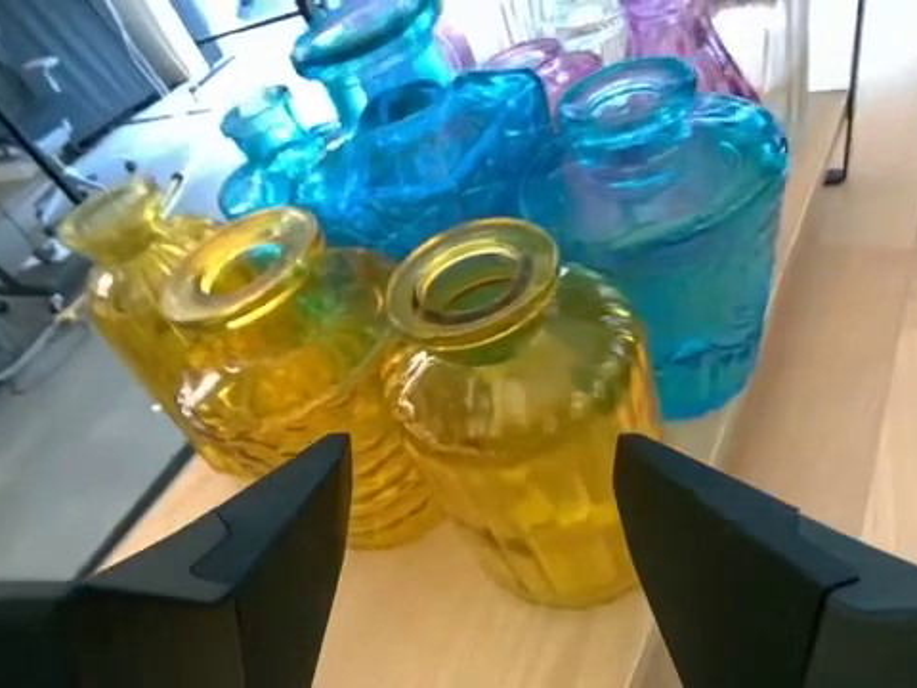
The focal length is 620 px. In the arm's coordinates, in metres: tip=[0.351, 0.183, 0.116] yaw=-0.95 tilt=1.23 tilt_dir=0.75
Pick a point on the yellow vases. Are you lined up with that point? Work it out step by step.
Yellow vases: at (505, 383)
Spot straight below the gripper: (570, 646)
Error right in the picture ≈ 0.007 m (as if seen from straight overhead; perspective puts the point's pixel left of the landing spot)
Error up in the picture ≈ 0.015 m
Picture right, in the arm's axes = (cos(yaw), sin(yaw)) = (cos(-0.95), sin(-0.95)) = (0.582, -0.813)
Picture up, in the arm's axes = (-sin(yaw), cos(yaw)) = (0.813, 0.582)
Move = error right * picture right + error up * picture up = 0.007 * (0.582, -0.813) + 0.015 * (0.813, 0.582) = (0.016, 0.003) m
Goal = tip + move = (0.351, 0.183) + (0.016, 0.003) = (0.367, 0.186) m
Length of the move = sqrt(0.016^2 + 0.003^2) = 0.016 m
Lined up (within 0.02 m)? 0.016 < 0.02, so yes
